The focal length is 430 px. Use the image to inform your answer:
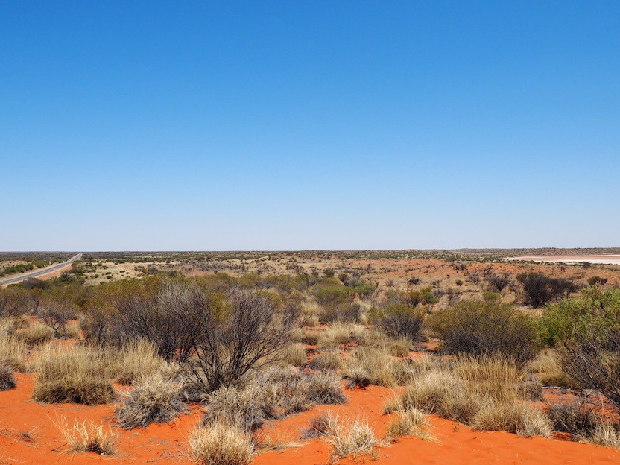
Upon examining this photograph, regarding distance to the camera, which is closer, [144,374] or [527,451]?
[527,451]

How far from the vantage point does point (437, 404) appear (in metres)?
8.01

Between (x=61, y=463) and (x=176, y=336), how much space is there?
17.6 ft

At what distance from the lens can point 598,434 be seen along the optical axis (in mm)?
6211

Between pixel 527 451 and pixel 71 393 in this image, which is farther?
pixel 71 393

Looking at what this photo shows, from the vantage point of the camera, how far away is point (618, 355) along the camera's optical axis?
272 inches

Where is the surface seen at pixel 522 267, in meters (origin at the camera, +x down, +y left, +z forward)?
(3.91, -23.44, 46.62)

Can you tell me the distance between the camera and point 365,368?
10927 mm

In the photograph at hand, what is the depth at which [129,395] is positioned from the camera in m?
7.62

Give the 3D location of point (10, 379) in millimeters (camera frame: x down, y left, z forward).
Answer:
(3035, 6118, 8963)

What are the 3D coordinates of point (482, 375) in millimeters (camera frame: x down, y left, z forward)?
(3073, -3701, 9003)

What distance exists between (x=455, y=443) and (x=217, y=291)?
27.2 feet

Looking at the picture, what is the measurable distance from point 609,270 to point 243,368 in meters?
46.0

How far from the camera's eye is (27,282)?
3067cm

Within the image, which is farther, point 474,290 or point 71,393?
point 474,290

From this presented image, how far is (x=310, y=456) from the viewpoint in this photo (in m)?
6.07

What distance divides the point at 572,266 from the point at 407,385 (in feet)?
154

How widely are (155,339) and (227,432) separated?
19.7 feet

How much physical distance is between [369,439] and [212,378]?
12.8 feet

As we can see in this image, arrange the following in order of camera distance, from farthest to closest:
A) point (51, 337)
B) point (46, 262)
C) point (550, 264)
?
point (46, 262) → point (550, 264) → point (51, 337)

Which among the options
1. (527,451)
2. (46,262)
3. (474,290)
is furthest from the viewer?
(46,262)

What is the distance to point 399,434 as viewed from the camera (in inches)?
266

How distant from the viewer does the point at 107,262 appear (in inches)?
2821
